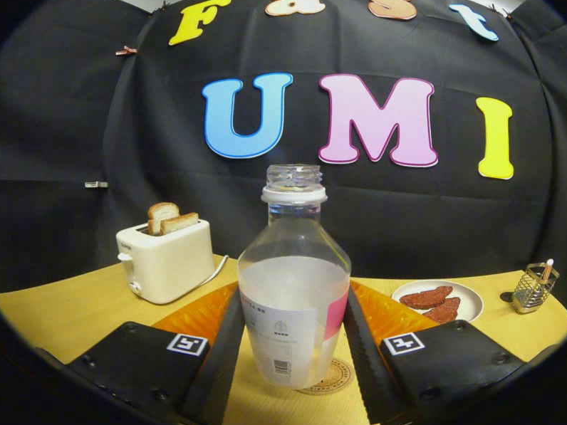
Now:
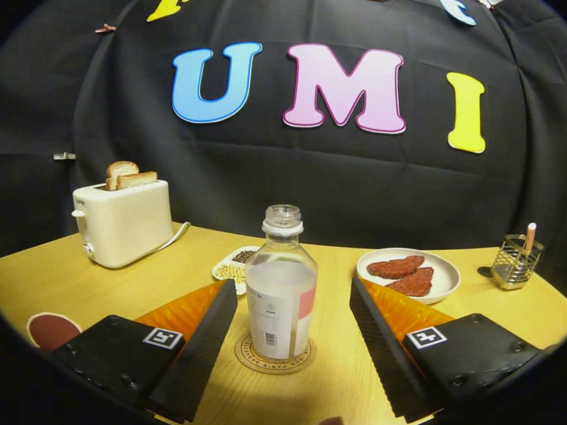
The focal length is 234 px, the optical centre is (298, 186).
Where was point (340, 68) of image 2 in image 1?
[373, 101]
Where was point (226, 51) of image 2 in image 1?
[257, 82]
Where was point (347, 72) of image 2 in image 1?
[380, 105]
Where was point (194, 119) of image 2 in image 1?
[229, 154]
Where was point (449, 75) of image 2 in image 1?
[478, 101]
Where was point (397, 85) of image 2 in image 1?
[429, 115]
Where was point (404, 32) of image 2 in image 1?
[431, 55]
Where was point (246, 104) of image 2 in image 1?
[281, 139]
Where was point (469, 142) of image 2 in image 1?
[499, 169]
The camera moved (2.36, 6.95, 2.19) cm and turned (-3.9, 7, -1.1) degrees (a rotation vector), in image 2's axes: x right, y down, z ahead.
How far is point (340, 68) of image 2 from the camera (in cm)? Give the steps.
In image 1: (373, 101)
Lens distortion: too large to triangulate
Estimated depth ≈ 58.3 cm
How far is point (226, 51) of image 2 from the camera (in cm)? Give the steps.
In image 1: (257, 82)
Lens distortion: too large to triangulate
Estimated depth ≈ 61.5 cm
